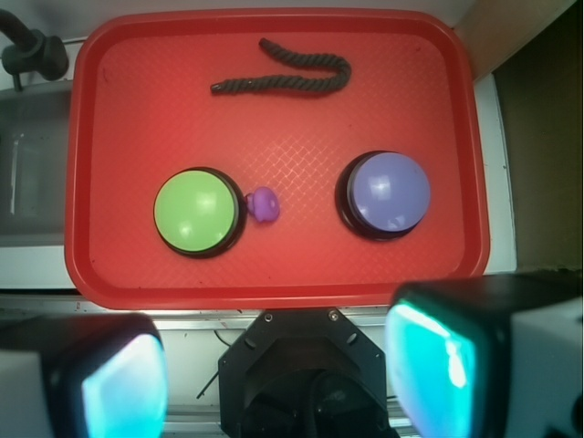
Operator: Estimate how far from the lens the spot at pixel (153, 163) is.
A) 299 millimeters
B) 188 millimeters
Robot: A
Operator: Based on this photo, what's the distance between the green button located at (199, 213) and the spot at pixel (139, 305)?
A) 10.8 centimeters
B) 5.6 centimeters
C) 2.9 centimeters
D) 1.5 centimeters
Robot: A
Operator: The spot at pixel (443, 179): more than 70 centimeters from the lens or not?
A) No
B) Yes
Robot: A
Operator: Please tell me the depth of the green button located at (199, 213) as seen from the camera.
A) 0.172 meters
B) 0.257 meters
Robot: B
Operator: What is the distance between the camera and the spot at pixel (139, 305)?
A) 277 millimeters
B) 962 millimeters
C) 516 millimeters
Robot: A
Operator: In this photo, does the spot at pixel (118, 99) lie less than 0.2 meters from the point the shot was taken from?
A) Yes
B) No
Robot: B
